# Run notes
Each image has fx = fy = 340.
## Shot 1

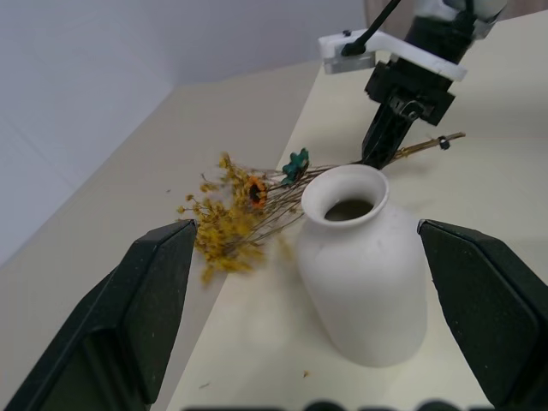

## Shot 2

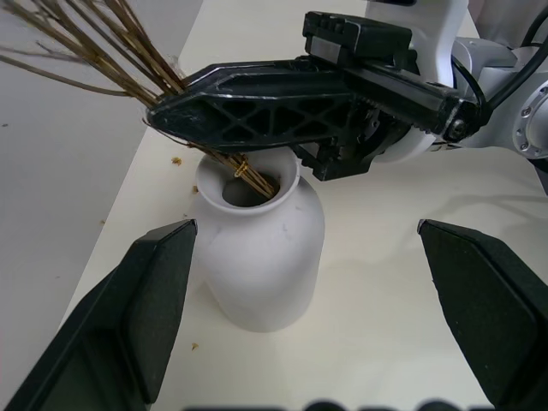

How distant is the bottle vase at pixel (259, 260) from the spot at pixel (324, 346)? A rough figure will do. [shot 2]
around 0.11 m
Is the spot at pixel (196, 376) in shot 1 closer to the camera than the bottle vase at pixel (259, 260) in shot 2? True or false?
false
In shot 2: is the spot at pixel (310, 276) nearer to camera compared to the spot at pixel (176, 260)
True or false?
false
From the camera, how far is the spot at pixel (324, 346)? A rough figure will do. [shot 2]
around 0.23 m
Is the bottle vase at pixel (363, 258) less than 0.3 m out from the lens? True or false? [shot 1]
true
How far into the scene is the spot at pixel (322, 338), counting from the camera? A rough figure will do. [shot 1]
around 0.27 m
